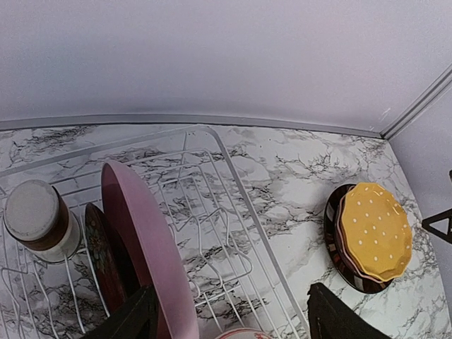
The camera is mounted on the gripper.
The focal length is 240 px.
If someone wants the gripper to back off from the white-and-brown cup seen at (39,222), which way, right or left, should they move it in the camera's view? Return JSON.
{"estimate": "right"}
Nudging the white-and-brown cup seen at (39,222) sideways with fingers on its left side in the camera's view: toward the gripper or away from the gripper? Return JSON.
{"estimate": "toward the gripper"}
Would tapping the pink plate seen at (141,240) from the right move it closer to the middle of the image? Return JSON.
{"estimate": "no"}
